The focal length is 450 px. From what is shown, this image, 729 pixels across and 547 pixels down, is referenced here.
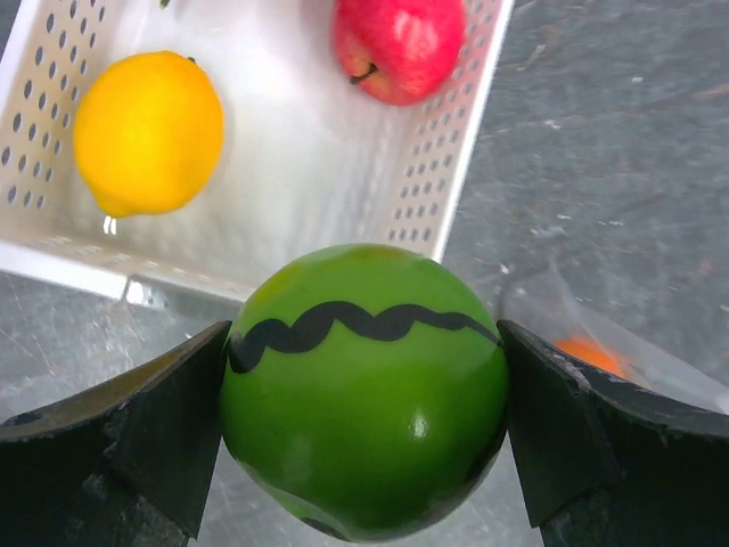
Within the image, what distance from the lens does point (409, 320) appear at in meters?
0.102

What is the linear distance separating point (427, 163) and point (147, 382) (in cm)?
22.3

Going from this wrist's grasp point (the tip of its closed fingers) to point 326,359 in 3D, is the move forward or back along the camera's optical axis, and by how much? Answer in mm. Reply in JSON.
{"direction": "back", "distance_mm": 54}

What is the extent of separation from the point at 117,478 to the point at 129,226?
0.218 meters

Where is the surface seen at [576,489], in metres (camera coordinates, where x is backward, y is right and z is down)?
(-0.089, 0.041, 0.044)

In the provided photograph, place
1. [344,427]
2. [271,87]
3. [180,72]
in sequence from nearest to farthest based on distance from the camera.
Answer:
[344,427]
[180,72]
[271,87]

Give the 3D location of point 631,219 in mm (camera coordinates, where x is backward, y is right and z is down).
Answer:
(-406, 240, -49)

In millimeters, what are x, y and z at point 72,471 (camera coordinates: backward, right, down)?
(-65, -44, 29)

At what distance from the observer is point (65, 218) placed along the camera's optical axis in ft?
0.817

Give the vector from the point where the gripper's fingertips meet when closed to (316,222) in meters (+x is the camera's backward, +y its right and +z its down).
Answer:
(-0.150, -0.035, -0.053)

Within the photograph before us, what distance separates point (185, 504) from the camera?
104 mm

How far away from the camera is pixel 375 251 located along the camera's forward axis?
12.0 centimetres

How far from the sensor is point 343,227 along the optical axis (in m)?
0.306

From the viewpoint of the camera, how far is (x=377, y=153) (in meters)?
0.312

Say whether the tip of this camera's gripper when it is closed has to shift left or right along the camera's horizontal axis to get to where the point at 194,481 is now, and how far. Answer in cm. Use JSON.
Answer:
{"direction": "left", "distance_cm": 4.1}

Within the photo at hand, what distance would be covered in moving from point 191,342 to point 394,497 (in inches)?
2.63

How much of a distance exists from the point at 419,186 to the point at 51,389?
0.811 ft

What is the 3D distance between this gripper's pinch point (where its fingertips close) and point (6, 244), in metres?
0.147

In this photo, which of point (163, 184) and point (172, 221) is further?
point (172, 221)

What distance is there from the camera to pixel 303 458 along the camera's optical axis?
0.094 meters

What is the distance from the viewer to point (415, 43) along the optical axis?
0.245 m

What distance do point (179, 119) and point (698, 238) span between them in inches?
18.90

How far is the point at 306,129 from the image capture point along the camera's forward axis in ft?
0.963

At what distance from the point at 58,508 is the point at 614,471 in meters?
0.087

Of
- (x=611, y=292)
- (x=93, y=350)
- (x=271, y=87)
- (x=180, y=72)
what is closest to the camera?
(x=180, y=72)

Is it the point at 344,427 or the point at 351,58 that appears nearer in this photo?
the point at 344,427
